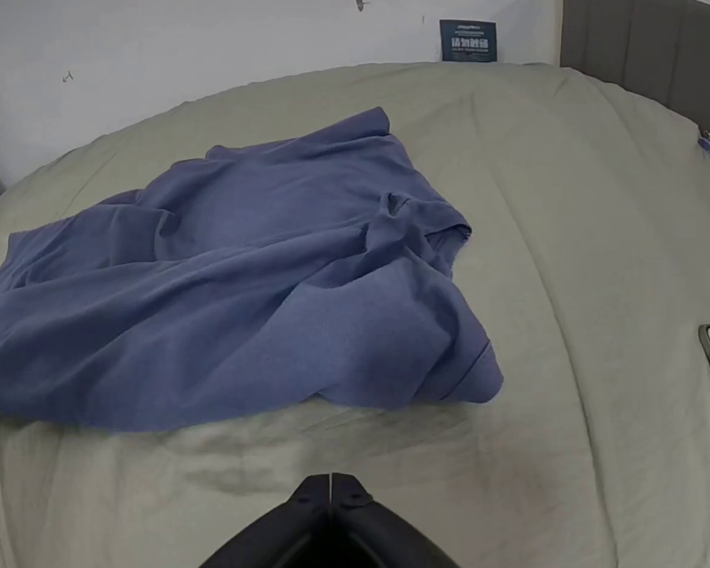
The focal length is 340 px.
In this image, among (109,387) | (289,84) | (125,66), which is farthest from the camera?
(125,66)

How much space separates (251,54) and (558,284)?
1.053 meters

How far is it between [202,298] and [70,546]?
0.618 feet

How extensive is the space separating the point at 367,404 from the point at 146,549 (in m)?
0.147

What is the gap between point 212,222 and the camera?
287 millimetres

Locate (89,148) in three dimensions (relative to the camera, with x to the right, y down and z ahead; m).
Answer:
(-0.777, -0.444, 0.775)

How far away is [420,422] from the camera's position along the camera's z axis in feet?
0.531

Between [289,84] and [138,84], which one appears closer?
[289,84]

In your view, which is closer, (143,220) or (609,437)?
(609,437)

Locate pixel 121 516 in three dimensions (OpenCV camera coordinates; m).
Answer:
(-0.133, 0.128, 0.131)

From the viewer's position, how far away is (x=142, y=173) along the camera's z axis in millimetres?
450

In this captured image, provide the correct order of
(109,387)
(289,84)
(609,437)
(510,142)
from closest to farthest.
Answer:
1. (609,437)
2. (109,387)
3. (510,142)
4. (289,84)

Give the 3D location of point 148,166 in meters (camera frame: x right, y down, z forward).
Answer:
(-0.327, -0.203, 0.471)

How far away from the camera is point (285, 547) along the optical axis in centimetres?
6.0

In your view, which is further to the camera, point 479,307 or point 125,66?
point 125,66

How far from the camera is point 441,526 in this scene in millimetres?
125

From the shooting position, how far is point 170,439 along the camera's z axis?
0.538ft

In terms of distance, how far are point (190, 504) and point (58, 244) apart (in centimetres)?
37.6

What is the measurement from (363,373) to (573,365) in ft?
0.416

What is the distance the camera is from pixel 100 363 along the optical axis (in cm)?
17.4

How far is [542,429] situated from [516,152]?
0.306m

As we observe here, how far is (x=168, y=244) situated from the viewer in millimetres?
270

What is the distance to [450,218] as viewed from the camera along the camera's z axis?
0.849ft
